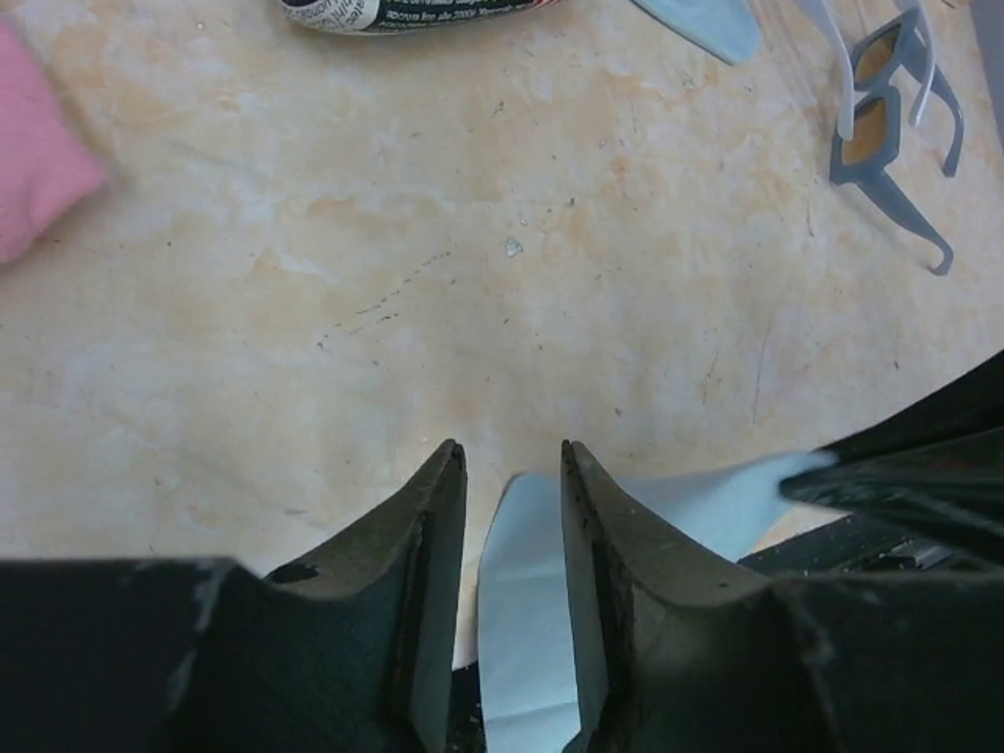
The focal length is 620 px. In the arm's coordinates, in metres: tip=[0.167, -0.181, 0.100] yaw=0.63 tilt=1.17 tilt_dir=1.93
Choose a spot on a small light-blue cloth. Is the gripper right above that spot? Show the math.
Small light-blue cloth: at (723, 27)
Spot straight below the gripper: (385, 475)
Gap right in the image: about 0.190 m
Gap up in the image: about 0.269 m
Image right, in the arm's axes = (cos(yaw), sin(yaw)) = (cos(0.63), sin(0.63)) = (0.808, 0.589)
Image up, in the arm's axes = (-sin(yaw), cos(yaw)) = (-0.589, 0.808)
Move = gap right * image right + gap up * image up = 0.190 * (0.808, 0.589) + 0.269 * (-0.589, 0.808) = (-0.005, 0.329) m
Target = tip + move = (0.167, -0.181) + (-0.005, 0.329) = (0.162, 0.148) m
Length of the move = sqrt((-0.005)^2 + 0.329^2) = 0.329 m
Lined up (within 0.02 m)? 0.329 >= 0.02, so no
